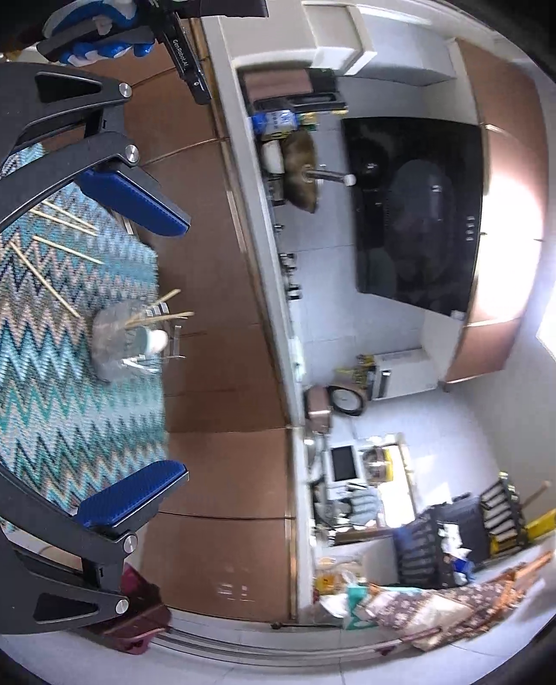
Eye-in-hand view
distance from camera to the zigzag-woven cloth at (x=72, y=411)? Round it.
About 1 ft.
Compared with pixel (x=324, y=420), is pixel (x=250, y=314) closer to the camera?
Yes.
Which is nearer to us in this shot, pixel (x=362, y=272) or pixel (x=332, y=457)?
Pixel (x=362, y=272).
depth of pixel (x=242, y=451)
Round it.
About 4 ft.
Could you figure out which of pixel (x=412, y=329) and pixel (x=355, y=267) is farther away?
Pixel (x=412, y=329).
